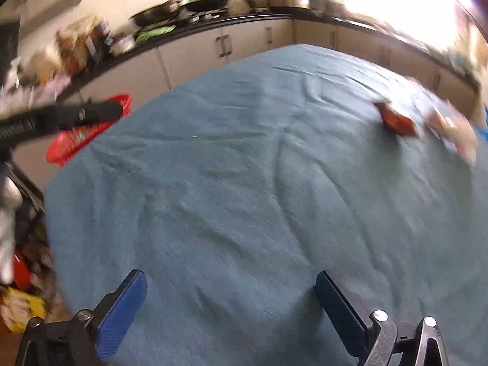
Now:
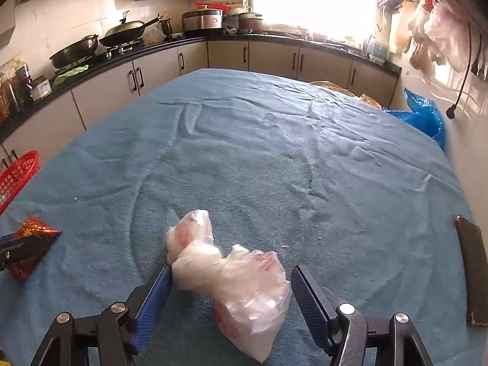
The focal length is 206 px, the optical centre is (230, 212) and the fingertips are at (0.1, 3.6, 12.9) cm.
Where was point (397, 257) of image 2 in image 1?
[478, 260]
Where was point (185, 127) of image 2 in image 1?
[311, 93]
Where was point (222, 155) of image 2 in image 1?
[353, 126]
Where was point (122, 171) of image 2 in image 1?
[253, 119]
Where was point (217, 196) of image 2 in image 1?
[358, 162]
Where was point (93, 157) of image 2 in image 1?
[209, 102]
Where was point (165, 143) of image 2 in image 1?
[293, 103]
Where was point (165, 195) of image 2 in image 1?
[307, 150]
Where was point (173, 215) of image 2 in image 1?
[319, 170]
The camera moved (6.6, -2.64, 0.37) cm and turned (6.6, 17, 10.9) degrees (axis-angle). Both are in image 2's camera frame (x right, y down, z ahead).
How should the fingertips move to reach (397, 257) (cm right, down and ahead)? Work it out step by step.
Match in image 1: (478, 260)
Lens distortion: too large to triangulate
Depth by eye ≈ 13.8 cm
Right of the camera ≈ 15.1 cm
Down from the camera ≈ 4.1 cm
From the fingertips = (right, down, depth) - fingertips = (15.1, 4.1, 13.8) - (0.1, 3.6, 12.9) = (15.0, 0.5, 0.9) cm
Is that point where the fingertips would close? no
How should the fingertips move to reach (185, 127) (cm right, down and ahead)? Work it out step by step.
Match in image 1: (311, 93)
Lens distortion: too large to triangulate
Depth by eye ≈ 26.1 cm
Right of the camera ≈ -6.1 cm
Down from the camera ≈ -11.7 cm
From the fingertips = (right, down, depth) - fingertips = (-6.1, -11.7, 26.1) - (0.1, 3.6, 12.9) = (-6.2, -15.3, 13.2) cm
Is that point where the fingertips would close? no
